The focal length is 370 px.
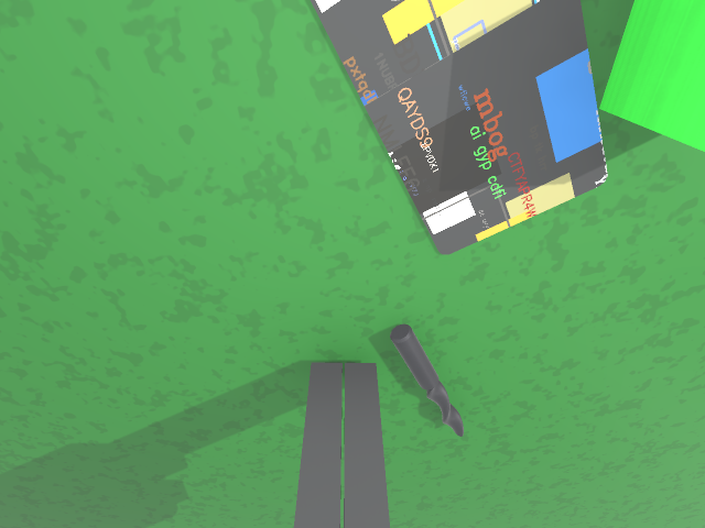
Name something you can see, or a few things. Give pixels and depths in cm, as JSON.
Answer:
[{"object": "card", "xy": [475, 105], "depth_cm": 9.8}]

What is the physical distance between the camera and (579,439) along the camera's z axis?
20.2cm

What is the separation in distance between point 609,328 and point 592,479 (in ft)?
0.455

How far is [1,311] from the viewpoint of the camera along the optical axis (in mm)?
132

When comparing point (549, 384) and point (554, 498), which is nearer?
point (549, 384)

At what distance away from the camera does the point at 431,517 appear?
0.830 ft

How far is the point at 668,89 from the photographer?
80mm

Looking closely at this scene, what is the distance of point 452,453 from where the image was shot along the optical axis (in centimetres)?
20.5

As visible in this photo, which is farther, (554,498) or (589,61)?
(554,498)

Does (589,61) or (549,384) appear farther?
(549,384)

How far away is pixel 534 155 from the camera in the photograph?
0.107 metres

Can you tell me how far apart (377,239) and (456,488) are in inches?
7.49

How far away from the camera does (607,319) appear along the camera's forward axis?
0.149 meters

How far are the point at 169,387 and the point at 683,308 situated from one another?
21.3 cm

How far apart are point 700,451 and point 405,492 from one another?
0.171 metres

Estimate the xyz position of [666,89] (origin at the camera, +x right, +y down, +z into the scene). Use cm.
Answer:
(6.7, -3.7, 8.0)

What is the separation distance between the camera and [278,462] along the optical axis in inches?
7.94

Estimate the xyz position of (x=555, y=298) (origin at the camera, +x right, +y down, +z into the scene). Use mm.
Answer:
(77, 13, 141)
